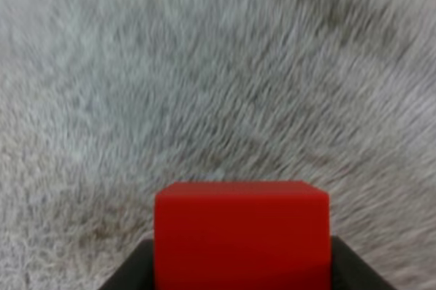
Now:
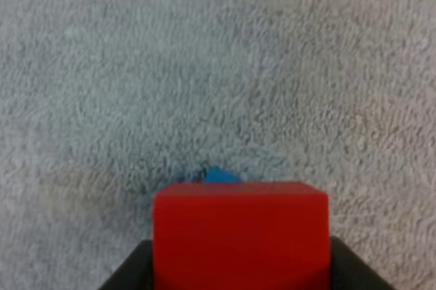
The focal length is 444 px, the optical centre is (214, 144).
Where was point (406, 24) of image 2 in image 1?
out of view
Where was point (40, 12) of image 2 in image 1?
out of view
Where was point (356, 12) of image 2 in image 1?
out of view
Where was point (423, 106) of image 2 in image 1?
out of view
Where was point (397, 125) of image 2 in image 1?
out of view
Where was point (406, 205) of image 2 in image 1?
out of view
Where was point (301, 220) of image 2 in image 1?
on the gripper
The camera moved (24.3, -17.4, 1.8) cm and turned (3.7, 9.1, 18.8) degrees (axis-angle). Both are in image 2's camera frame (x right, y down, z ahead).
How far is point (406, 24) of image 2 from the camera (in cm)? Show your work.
Same point in image 1: out of view, so can't triangulate
Depth by eye ≈ 19.0 cm
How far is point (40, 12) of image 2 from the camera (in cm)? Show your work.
Same point in image 1: out of view, so can't triangulate
Depth by eye ≈ 18.2 cm
